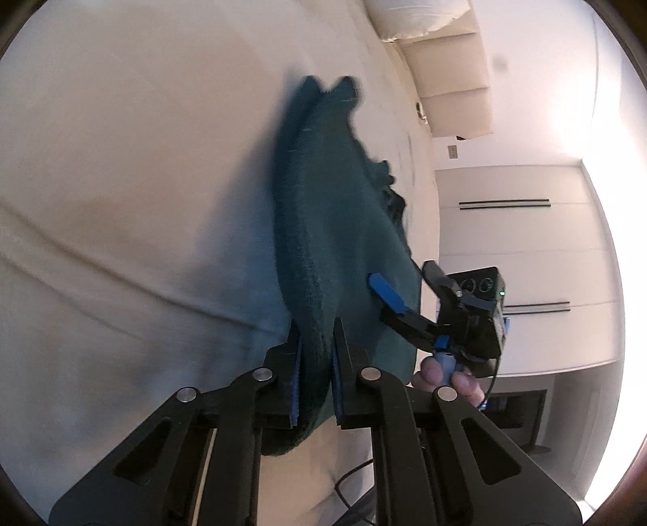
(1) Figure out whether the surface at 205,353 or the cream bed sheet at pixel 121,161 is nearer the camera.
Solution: The cream bed sheet at pixel 121,161 is nearer the lens.
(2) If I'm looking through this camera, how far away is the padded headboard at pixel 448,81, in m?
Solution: The depth is 1.258 m.
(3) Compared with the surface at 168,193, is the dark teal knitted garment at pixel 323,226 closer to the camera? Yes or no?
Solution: No
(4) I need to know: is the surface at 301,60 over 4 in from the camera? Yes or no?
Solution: Yes
